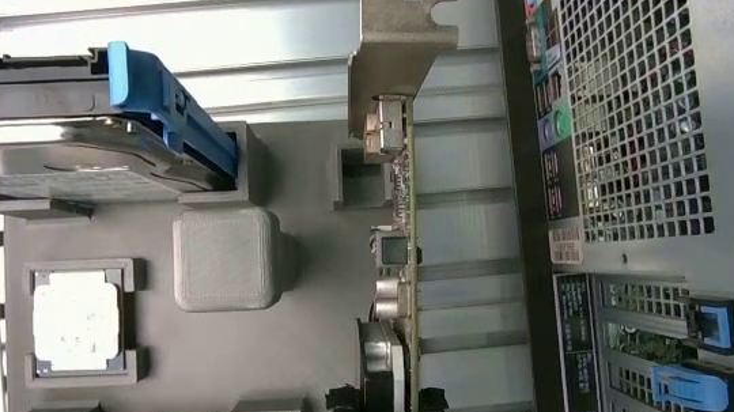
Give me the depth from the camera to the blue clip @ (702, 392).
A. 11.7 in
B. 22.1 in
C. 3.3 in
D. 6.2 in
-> D
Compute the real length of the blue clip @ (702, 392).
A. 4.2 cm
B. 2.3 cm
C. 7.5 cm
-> B
